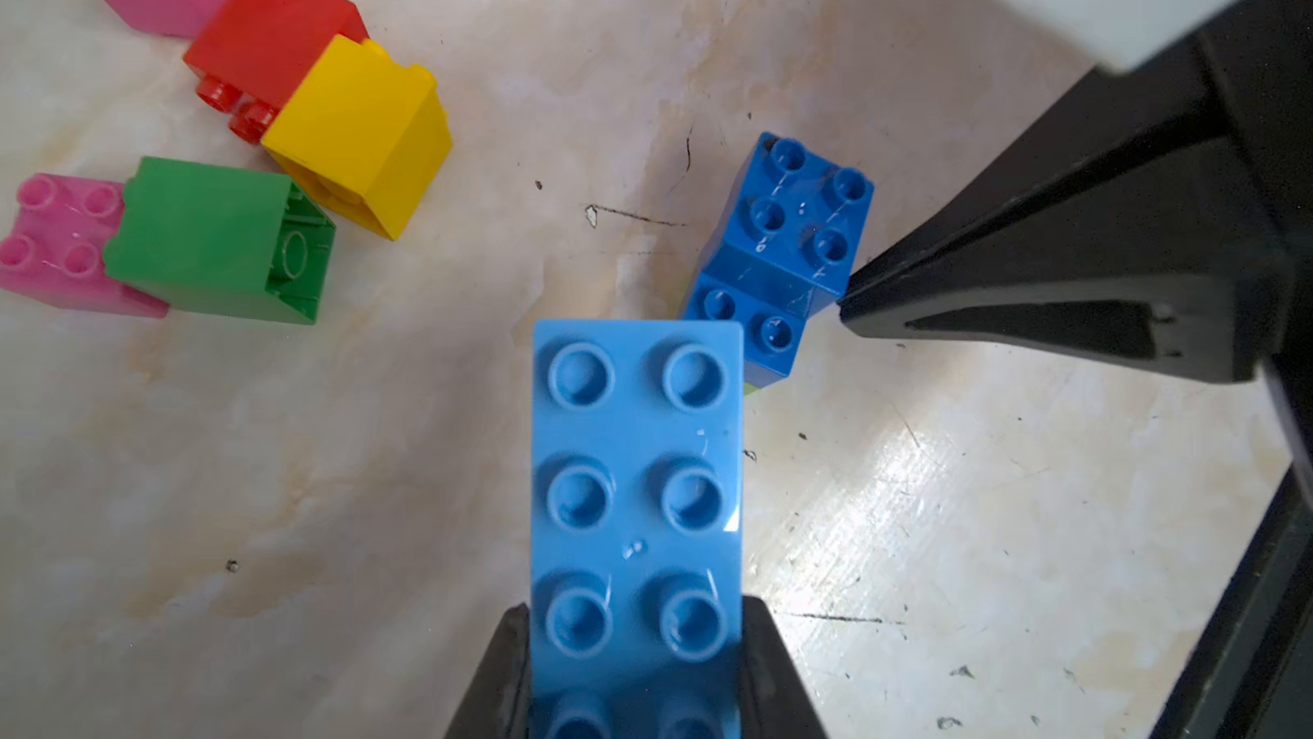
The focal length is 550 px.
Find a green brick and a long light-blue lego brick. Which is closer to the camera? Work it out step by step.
Green brick: at (220, 241), depth ≈ 14.2 cm
Long light-blue lego brick: at (639, 390), depth ≈ 8.1 cm
Comparison: 8.1 < 14.2
Answer: long light-blue lego brick
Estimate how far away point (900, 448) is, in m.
0.183
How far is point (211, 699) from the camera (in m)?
0.145
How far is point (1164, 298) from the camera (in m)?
0.093
